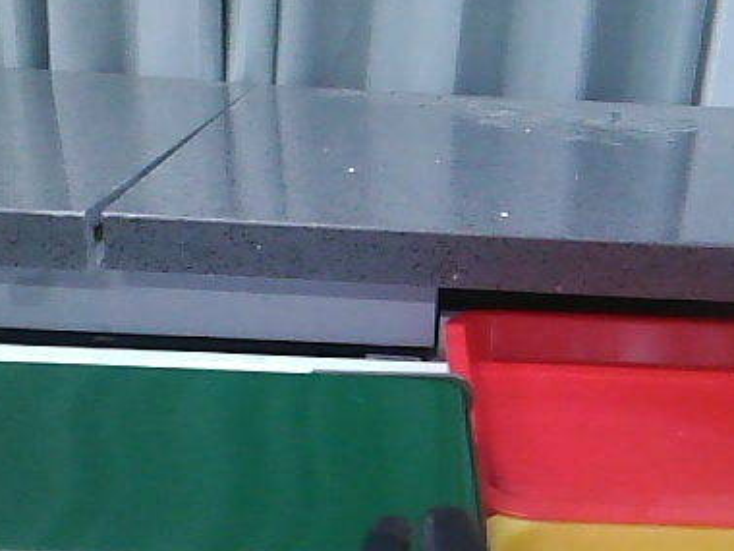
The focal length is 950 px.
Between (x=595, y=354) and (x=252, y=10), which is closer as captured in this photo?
(x=595, y=354)

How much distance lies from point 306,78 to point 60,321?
638 mm

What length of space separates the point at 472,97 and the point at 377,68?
127 millimetres

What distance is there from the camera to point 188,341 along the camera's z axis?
0.661 m

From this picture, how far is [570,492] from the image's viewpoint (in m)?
0.488

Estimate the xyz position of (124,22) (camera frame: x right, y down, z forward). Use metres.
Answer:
(-0.302, -0.315, 1.232)

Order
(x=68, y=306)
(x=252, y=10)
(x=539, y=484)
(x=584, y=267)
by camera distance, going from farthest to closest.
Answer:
(x=252, y=10), (x=68, y=306), (x=584, y=267), (x=539, y=484)

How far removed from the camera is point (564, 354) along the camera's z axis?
0.639m

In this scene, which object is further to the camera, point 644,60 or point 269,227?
point 644,60

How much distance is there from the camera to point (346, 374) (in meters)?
0.461

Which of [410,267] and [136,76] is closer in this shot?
[410,267]

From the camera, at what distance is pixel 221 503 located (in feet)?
1.166

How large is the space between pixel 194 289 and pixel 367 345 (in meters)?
0.123

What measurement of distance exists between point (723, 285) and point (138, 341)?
1.292ft

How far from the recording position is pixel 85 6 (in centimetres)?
121.3

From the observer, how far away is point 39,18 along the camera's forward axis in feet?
4.041

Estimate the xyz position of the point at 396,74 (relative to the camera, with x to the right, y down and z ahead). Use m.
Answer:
(0.039, -0.255, 1.229)

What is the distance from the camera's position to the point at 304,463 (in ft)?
1.261

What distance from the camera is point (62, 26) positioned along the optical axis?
120.9 cm

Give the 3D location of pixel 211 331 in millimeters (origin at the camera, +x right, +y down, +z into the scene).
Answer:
(-106, 39, 656)

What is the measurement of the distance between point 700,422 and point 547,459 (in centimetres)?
11.3

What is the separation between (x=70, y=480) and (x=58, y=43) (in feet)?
3.137

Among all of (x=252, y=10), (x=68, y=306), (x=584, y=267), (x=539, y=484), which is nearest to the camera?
(x=539, y=484)
